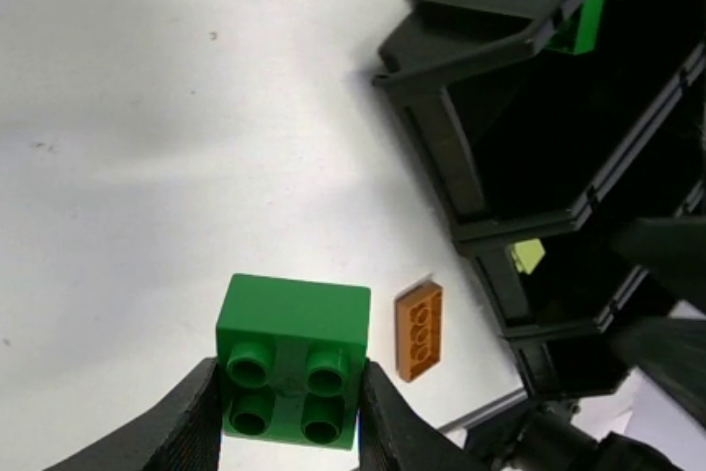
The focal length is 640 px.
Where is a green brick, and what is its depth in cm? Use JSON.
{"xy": [294, 360], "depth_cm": 13.4}
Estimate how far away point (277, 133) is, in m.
0.286
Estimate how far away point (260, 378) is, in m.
0.136
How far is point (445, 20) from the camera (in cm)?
28.5
